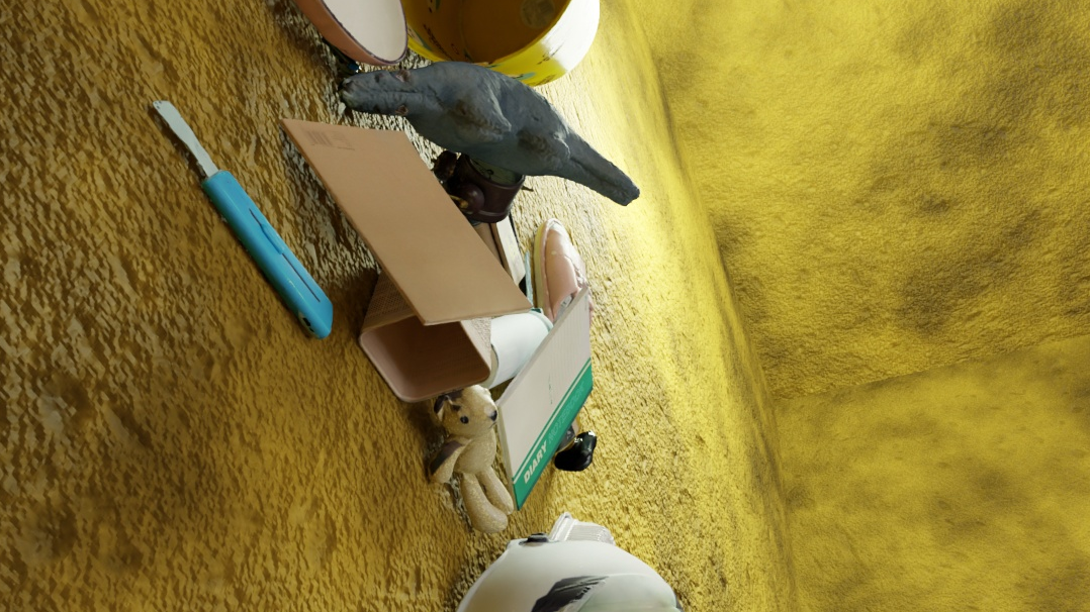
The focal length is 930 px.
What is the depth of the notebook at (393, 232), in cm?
76.3
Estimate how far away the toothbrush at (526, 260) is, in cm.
116.9
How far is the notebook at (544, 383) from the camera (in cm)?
99.6
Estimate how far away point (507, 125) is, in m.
0.884
